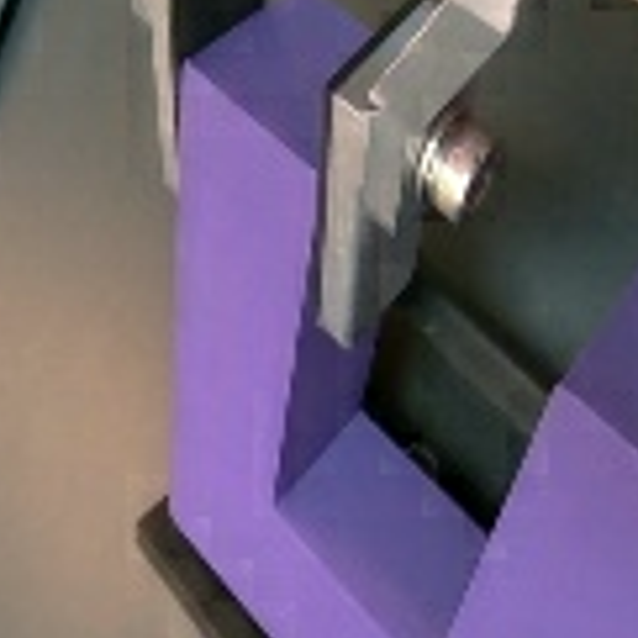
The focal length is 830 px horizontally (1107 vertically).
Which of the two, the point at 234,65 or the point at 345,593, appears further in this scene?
the point at 345,593

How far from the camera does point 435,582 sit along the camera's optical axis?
16.1cm

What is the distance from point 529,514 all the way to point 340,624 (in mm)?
56

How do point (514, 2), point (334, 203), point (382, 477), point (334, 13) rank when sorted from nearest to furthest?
point (514, 2)
point (334, 203)
point (334, 13)
point (382, 477)

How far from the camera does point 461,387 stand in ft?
0.68

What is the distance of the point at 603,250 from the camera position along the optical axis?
20.3cm

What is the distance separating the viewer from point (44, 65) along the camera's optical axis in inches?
11.25

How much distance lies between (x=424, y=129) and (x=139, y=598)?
182mm

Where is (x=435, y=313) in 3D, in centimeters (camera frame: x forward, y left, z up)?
(16.9, -2.3, 0.1)

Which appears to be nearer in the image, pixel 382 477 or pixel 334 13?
pixel 334 13

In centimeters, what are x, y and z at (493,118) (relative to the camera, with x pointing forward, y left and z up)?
(21.7, -4.4, 3.8)

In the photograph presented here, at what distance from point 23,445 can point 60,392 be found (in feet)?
0.07

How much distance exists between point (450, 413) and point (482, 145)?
10.5cm

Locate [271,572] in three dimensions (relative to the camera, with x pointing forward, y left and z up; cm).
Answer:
(17.1, 1.0, -4.0)

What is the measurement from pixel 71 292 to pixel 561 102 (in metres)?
0.16

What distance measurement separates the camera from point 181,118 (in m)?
0.14

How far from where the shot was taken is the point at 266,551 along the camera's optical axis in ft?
0.56

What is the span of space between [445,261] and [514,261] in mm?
17

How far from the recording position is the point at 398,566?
16.1 cm

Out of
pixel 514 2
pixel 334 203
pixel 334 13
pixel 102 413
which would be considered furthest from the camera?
pixel 102 413

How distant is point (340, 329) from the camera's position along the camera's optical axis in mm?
132

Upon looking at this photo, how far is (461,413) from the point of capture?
0.21 meters

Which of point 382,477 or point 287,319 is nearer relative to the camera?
point 287,319
